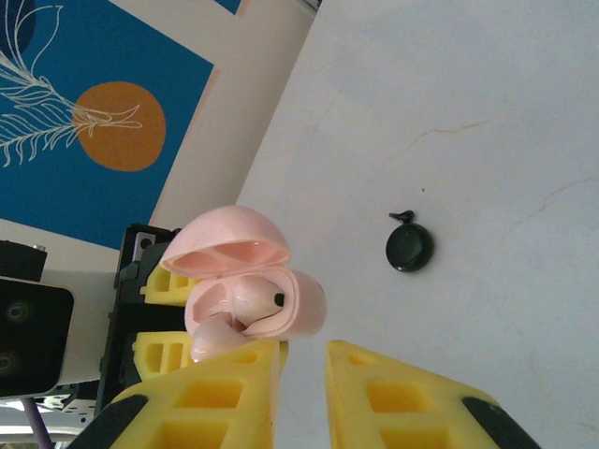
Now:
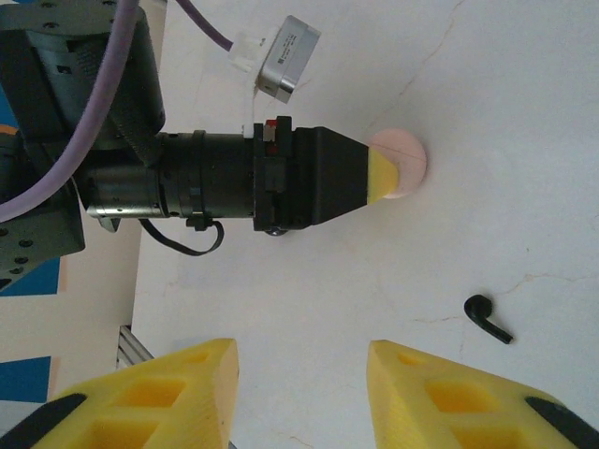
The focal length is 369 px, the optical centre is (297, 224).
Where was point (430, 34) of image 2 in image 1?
out of view
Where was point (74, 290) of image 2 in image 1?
hidden
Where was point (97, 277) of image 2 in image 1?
hidden
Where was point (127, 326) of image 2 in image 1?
hidden
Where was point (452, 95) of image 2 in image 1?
out of view
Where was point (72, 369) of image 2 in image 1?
hidden
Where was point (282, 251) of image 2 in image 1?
[402, 289]
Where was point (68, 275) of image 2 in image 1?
hidden
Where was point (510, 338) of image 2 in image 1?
out of view
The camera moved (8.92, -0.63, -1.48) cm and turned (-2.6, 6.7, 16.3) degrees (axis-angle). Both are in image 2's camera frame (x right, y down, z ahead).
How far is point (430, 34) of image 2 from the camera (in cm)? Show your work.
Same point in image 1: out of view, so can't triangulate
Estimated depth ≈ 27.5 cm
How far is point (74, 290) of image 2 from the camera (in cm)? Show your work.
Same point in image 1: hidden, so can't triangulate
Estimated depth ≈ 73.3 cm
